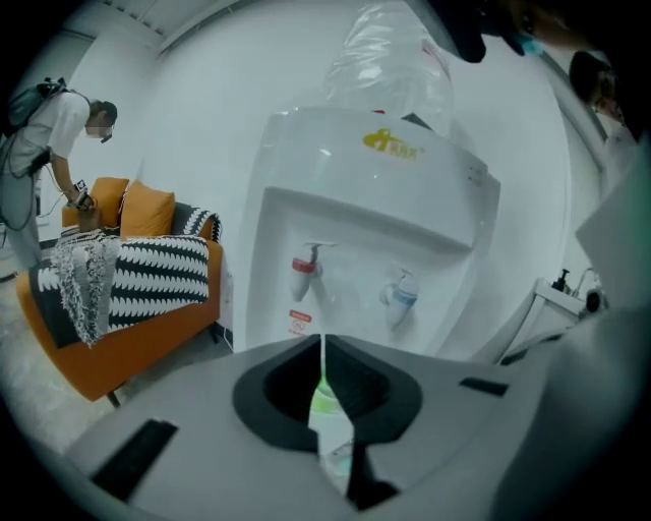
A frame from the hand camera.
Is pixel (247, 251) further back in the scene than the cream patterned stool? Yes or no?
I don't see the cream patterned stool anywhere in the frame.

nearer the camera? the red tap or pixel (228, 283)
Answer in a sentence.
Of the red tap and pixel (228, 283), nearest the camera position is the red tap.

Can you see the blue tap? Yes or no?
Yes

Of pixel (396, 267) and pixel (224, 243), which sits deeper in the scene? Answer in a sentence.
In terms of distance to the camera, between pixel (396, 267) and pixel (224, 243) the larger belongs to pixel (224, 243).

